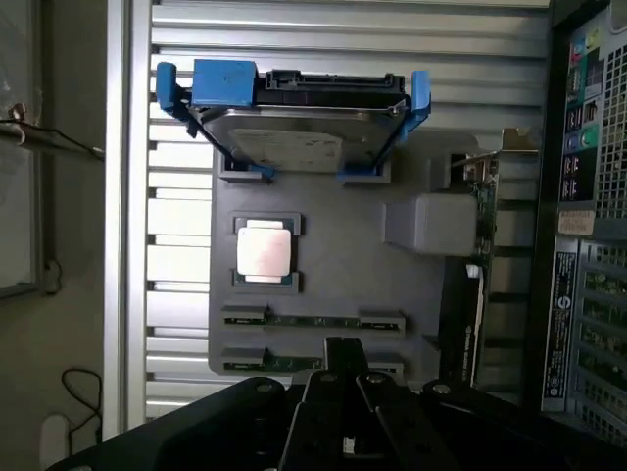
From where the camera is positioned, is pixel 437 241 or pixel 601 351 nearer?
pixel 437 241

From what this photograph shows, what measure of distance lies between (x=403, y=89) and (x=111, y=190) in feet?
0.877

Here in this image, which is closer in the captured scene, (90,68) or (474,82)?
(474,82)

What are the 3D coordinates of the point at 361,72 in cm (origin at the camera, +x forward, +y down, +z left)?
(32.2, -14.1, -4.1)

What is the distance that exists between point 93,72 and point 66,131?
0.673ft

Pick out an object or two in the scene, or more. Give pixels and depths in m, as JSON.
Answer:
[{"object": "ram", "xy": [313, 318], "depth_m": 0.320}]

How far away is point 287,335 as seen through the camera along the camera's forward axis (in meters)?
0.323

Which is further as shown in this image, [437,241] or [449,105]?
[449,105]

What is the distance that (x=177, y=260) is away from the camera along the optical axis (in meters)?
0.331

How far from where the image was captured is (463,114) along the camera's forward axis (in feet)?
1.053

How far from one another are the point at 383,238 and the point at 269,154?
12.2 cm

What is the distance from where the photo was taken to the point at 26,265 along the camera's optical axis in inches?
43.35

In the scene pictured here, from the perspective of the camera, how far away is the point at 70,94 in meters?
1.191

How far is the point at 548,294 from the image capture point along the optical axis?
1.005ft

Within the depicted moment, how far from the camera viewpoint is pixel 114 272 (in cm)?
33.0

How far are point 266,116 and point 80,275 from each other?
4.151 ft

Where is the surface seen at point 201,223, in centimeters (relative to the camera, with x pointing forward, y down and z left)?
(32.8, -1.4, 9.5)

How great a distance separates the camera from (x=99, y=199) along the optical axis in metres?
1.188
